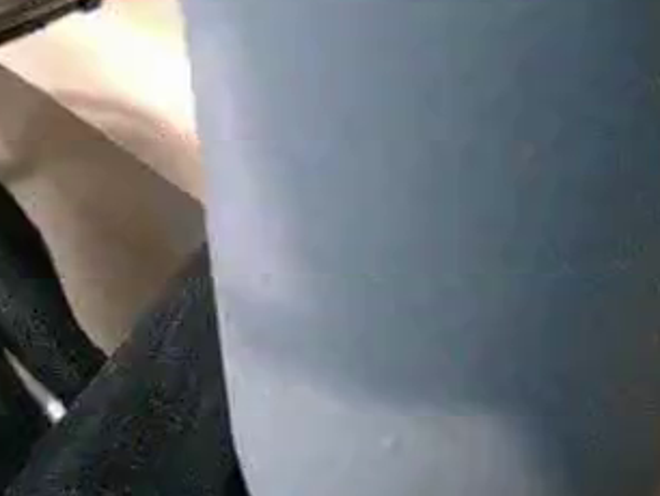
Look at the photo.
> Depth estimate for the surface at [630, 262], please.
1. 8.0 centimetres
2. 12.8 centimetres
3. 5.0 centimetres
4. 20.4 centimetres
3. 5.0 centimetres
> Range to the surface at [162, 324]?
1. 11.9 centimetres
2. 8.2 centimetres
2. 8.2 centimetres
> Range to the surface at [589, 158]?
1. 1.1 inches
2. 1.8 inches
2. 1.8 inches
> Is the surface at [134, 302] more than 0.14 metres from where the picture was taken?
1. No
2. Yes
2. Yes
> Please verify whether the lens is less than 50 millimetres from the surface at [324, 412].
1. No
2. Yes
1. No
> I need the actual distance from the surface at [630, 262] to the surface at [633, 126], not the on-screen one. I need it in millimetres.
9 millimetres
